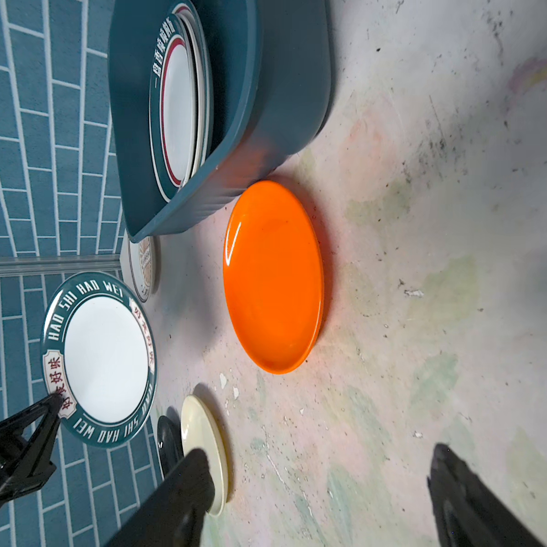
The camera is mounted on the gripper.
Operator: Looking at the picture, is the orange plate at x=271, y=266 down or up from the plastic bin at x=268, y=44? Just say which.
Robot: down
Operator: To get the plastic bin at x=268, y=44 over to the orange plate at x=271, y=266, would it have to move closer to the camera or farther from the camera?
Robot: farther
Operator: Holding the gripper in place, does the plastic bin at x=268, y=44 have to shift left to align with it horizontally? Write 1 for yes and 0 for no.
Robot: 0
Operator: Which sideways direction is away from the orange plate at x=271, y=266 for the gripper, left or right?
Robot: right
